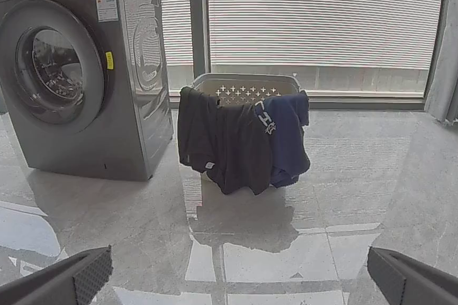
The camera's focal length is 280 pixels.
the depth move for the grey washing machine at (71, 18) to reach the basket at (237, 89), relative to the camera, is farther
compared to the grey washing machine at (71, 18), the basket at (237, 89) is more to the right in this shot.
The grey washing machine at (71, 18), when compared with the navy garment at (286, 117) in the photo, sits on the left.
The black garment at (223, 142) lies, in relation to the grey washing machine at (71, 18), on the right side of it in the image.
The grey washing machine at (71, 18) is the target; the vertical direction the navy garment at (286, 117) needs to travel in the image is up.
